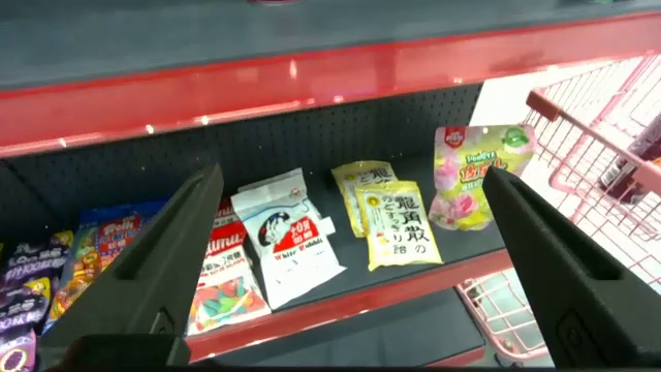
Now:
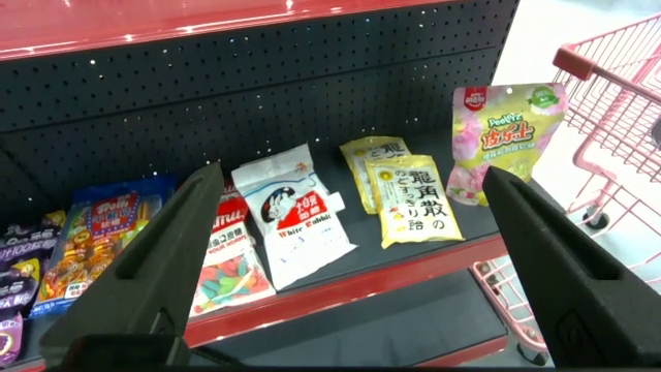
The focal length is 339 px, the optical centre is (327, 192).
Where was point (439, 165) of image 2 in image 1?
[423, 192]
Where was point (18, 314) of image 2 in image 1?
[31, 331]
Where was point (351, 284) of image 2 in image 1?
[340, 304]
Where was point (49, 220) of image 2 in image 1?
[57, 239]
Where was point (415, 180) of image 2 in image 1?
[400, 205]
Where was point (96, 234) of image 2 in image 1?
[103, 254]
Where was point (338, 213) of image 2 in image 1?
[329, 237]
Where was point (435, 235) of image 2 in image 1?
[417, 258]
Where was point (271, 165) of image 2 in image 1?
[267, 190]
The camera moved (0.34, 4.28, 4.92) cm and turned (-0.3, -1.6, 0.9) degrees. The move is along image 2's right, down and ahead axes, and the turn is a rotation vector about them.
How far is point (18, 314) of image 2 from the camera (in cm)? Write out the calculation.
In image 1: (31, 331)
Lens distortion: small
Without the rotation = (31, 331) rotated by (0.3, 1.6, -0.9) degrees = (50, 330)
Disparity in x = 50 - 18 = 32 px
Pixels from centre = 50 - 327 = -277 px
Depth = (focal length × move right - pixels from centre × move ahead) / disparity = (339 × 0.34 - (-277) × 4.92) / 32 = (115.26 - (-1362.84)) / 32 = 1478.1 / 32 = 46.2 cm
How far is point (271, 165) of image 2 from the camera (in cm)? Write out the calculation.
In image 1: (267, 190)
Lens distortion: small
Without the rotation = (267, 190) rotated by (0.3, 1.6, -0.9) degrees = (277, 189)
Disparity in y = 189 - 165 = 24 px
Pixels from centre = 189 - 192 = -3 px
Depth = (focal length × move down - pixels from centre × move ahead) / disparity = (339 × 4.28 - (-3) × 4.92) / 24 = (1450.92 - (-14.76)) / 24 = 1465.68 / 24 = 61.1 cm
